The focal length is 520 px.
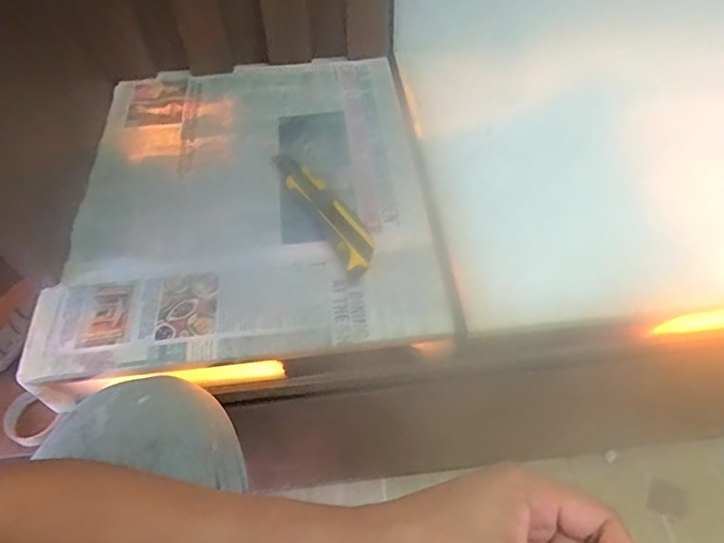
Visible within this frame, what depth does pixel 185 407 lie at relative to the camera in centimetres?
39.4

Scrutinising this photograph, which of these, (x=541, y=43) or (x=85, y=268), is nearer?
(x=85, y=268)

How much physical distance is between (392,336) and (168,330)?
0.189m

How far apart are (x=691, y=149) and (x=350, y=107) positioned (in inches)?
16.98

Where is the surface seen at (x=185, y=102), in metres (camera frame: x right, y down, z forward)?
(-0.215, -0.206, 0.632)

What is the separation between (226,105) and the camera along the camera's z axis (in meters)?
0.621

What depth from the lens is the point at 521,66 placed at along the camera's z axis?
0.659 metres

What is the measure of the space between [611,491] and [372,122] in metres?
0.666

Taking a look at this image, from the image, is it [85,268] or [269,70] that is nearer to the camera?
[85,268]

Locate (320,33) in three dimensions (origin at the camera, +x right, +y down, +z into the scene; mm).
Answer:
(-52, -300, 653)

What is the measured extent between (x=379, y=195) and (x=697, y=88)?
45.1 centimetres

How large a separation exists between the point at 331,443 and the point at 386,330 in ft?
0.904

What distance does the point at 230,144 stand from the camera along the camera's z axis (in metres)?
0.586

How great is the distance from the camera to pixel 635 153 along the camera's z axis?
64.5 cm

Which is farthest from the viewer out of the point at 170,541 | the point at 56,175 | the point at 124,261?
the point at 56,175

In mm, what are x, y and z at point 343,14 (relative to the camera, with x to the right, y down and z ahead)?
(-23, -320, 645)

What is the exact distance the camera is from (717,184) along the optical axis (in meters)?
0.653

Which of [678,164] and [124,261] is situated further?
[678,164]

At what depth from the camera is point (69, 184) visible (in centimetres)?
74.7

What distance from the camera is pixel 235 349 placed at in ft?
1.396

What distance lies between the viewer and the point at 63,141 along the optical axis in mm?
616

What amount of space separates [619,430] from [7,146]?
85.8 cm

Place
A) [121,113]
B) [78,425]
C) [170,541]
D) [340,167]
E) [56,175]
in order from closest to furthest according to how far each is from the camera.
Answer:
[170,541]
[78,425]
[340,167]
[121,113]
[56,175]
